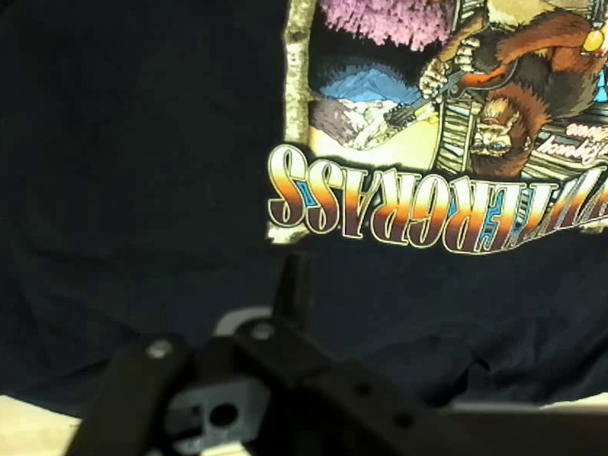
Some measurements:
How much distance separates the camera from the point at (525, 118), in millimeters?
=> Around 318 mm.
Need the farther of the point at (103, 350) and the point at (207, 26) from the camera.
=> The point at (103, 350) is the more distant one.
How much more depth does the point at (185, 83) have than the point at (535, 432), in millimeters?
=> I'd say 204 mm.
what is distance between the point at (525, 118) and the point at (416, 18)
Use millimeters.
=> Looks like 90 mm.
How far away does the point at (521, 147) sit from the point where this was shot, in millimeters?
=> About 326 mm.
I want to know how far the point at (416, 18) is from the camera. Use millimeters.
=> Its depth is about 288 mm.
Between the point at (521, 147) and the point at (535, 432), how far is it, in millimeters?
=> I'd say 270 mm.
